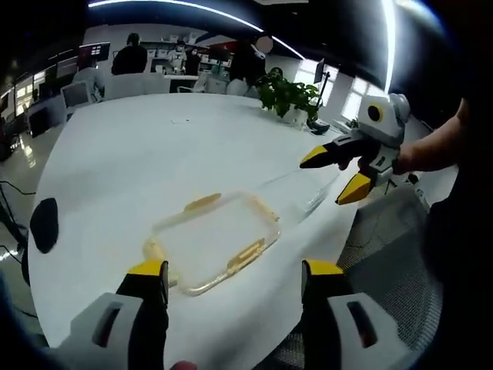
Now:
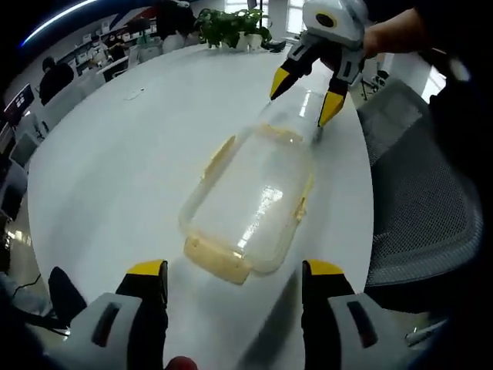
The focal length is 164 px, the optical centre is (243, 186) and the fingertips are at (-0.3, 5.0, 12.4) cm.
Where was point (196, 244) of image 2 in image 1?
[152, 246]
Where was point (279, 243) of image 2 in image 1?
[206, 281]
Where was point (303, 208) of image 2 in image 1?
[239, 267]
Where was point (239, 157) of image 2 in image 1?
[218, 211]
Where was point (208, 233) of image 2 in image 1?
[163, 245]
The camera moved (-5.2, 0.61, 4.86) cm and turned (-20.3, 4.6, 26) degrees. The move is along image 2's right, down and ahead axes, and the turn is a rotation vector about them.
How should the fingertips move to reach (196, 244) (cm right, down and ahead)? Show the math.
In image 1: (152, 246)
Lens distortion: too large to triangulate
Depth by eye ≈ 13.5 cm
Right of the camera ≈ -4.1 cm
Down from the camera ≈ 5.2 cm
From the fingertips = (right, down, depth) - fingertips = (-4.1, 5.2, 13.5) - (-0.3, 5.0, 12.4) = (-3.8, 0.2, 1.1) cm
Between the fingers? maybe
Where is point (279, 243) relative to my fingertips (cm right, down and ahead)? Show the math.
In image 1: (206, 281)
Lens distortion: large, but it mostly cancels out here
With the camera's turn undone = (206, 281) rotated by (20.3, -4.6, -26) degrees = (226, 225)
Disparity in x = 226 - 279 = -53 px
Pixels from centre = 226 - 243 = -17 px
Depth = (focal length * move right - pixels from centre * move ahead) / disparity = (164 * (-5.2) - (-17) * 4.86) / (-53) = (-852.8 - (-82.62)) / (-53) = -770.18 / (-53) = 14.5 cm
Right of the camera ≈ 3.4 cm
Down from the camera ≈ 5.4 cm
From the fingertips = (right, down, depth) - fingertips = (3.4, 5.4, 14.5) - (-0.3, 5.0, 12.4) = (3.7, 0.4, 2.1) cm
Between the fingers? no
